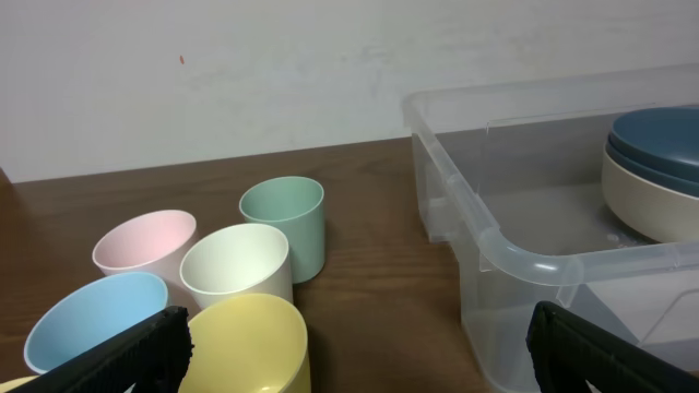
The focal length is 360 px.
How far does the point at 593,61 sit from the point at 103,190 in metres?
0.80

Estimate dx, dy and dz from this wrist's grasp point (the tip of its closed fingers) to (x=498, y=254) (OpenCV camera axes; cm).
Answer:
(6.8, -0.8, 6.5)

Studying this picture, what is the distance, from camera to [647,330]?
0.20m

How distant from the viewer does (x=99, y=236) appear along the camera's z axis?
43.9 centimetres

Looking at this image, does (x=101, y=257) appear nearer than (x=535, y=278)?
No

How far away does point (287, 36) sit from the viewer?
509 millimetres

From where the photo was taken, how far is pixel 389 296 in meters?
0.32

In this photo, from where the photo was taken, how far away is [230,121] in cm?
56.9

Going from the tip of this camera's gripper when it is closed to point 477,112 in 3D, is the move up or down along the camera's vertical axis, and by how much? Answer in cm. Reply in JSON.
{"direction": "up", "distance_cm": 12.2}

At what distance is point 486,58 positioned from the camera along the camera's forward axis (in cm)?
54.3

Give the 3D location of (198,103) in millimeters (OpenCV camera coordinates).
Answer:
(-239, -147, 550)

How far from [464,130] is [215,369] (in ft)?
1.04

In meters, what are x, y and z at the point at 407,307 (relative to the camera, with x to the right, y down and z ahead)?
(0.048, 0.095, 0.306)

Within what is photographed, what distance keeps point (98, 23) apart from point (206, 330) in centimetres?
49.4

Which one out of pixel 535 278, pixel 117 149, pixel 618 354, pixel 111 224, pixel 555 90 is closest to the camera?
pixel 618 354

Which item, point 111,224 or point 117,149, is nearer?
point 111,224

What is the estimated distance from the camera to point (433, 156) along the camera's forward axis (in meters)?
0.25

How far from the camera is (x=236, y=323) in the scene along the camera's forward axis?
8.78 inches

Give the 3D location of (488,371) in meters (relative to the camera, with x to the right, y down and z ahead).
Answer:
(0.091, 0.116, 0.235)

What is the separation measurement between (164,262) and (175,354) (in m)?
0.20

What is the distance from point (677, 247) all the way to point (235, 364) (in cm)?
24.8

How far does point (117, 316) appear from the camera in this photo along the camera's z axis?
25.4 centimetres

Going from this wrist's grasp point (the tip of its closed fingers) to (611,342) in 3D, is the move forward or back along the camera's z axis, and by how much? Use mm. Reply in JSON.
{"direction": "back", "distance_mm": 26}

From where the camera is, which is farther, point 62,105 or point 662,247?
point 62,105

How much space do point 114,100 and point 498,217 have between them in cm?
57.3

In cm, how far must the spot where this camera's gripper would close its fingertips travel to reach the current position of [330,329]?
21.2

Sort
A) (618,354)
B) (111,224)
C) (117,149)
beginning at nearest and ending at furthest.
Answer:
(618,354)
(111,224)
(117,149)
